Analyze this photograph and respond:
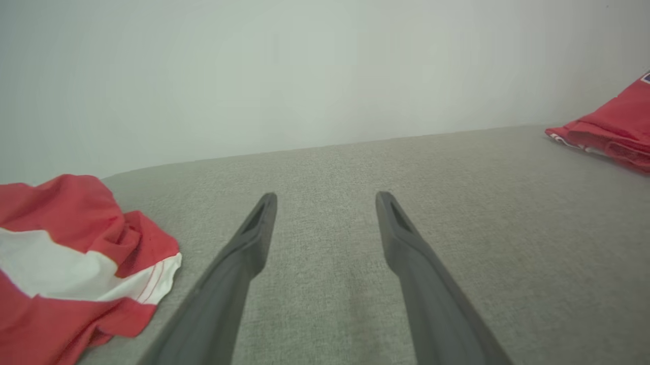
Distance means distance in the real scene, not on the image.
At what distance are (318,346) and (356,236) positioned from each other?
0.270 ft

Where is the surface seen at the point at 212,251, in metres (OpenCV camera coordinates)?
(-0.088, 0.046, 0.189)

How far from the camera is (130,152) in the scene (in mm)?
482

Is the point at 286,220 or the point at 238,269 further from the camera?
the point at 286,220

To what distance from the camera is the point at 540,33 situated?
1.535 feet

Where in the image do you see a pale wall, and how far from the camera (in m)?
[304, 76], 0.455 m

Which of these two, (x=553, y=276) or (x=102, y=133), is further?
(x=102, y=133)

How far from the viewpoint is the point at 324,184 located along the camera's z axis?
0.832 feet

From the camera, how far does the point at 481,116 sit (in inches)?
21.40

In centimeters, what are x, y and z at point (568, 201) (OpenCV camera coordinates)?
(21.6, 0.8, 21.0)

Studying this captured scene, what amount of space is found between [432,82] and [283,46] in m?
0.299

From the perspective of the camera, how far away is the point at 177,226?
217 mm

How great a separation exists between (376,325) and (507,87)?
607 millimetres

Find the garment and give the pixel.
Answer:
(609, 132)

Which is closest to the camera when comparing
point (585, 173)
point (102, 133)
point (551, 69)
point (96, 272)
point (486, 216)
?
point (96, 272)

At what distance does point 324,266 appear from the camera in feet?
0.559

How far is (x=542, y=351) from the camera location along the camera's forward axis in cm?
12.2

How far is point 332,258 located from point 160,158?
484 mm

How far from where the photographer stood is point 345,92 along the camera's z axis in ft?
1.573
